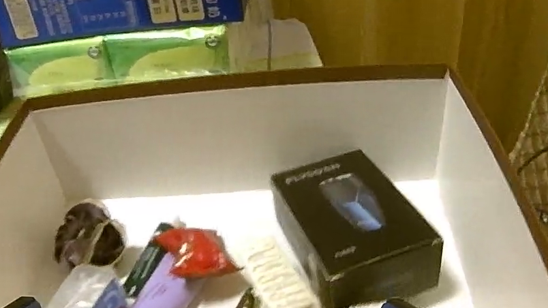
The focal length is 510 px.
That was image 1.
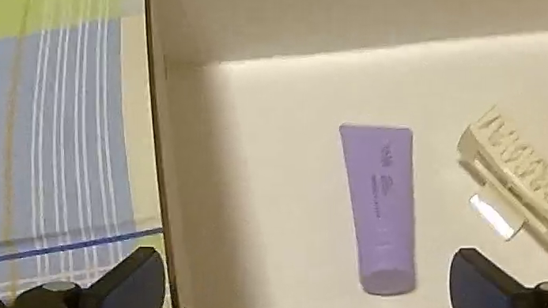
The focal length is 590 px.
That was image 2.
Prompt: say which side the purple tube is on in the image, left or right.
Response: Right

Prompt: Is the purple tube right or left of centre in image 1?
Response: Left

